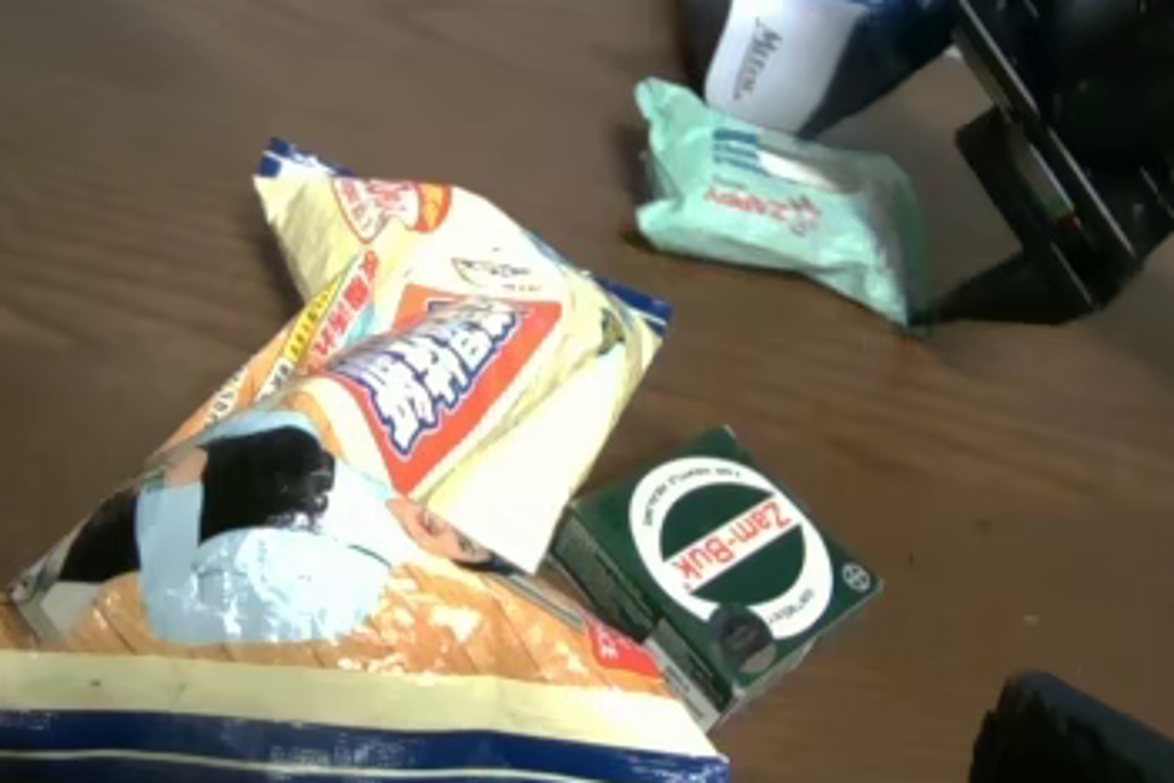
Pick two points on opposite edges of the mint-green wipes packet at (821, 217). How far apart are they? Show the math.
Actual size ~ 11.5 cm
Endpoints: (647, 159), (920, 250)
Apparent size = sqrt((920 - 647)**2 + (250 - 159)**2) = 288 px
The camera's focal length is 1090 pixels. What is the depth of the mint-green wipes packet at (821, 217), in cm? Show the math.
Distance = focal length * actual size / apparent size = 1090 * 11.5 / 288 = 43.5 cm
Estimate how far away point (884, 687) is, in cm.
29.3
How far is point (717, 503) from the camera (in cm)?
28.7
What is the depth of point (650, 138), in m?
0.434
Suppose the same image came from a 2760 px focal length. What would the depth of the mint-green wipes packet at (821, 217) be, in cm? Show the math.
Distance = focal length * actual size / apparent size = 2760 * 11.5 / 288 = 110.2 cm
